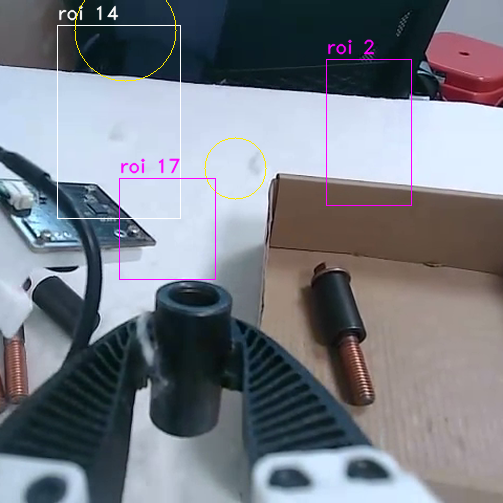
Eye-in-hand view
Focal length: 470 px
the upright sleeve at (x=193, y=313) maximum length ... 42 millimeters
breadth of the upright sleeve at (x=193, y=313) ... 21 millimeters
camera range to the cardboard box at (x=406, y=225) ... 303 millimeters
